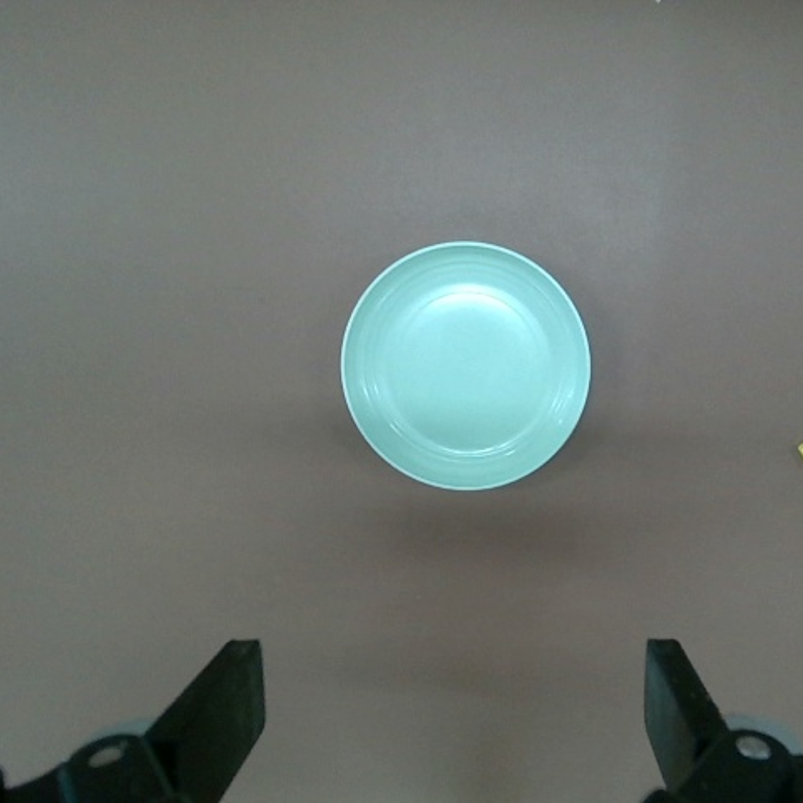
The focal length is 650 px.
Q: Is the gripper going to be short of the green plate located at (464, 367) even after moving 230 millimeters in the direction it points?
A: Yes.
